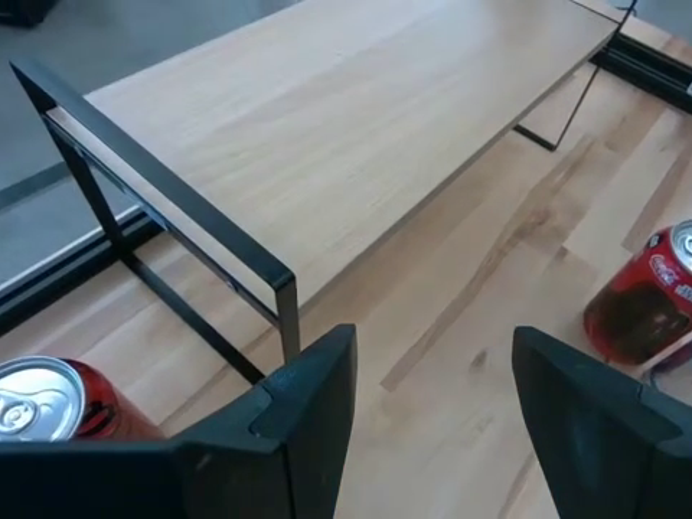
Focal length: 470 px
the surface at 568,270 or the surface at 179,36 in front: the surface at 568,270
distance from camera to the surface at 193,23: 82.1 in
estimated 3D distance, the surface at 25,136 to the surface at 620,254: 73.1 in
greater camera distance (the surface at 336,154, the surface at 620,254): the surface at 620,254
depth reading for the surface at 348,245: 9.5 in
